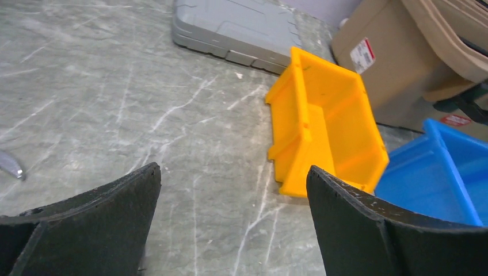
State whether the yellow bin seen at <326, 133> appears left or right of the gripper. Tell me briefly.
Going by the photo, right.

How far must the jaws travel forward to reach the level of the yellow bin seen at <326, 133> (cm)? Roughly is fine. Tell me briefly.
Looks like 17 cm.

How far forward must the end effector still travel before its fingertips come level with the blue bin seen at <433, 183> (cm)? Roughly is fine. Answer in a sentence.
I'd say 6 cm.

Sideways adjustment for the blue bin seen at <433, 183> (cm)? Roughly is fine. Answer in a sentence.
It comes to 23 cm right.

